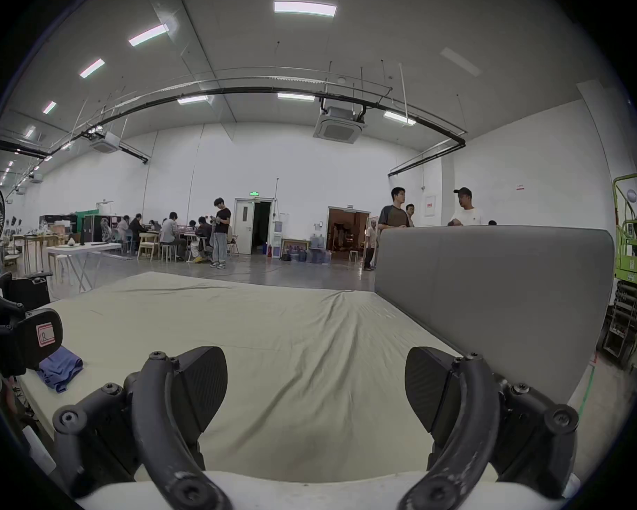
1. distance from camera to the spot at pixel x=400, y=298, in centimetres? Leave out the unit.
110.6
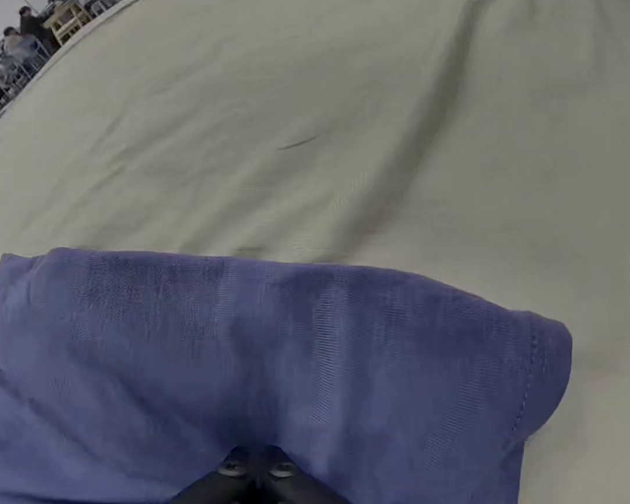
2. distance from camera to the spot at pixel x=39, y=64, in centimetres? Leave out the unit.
380.4
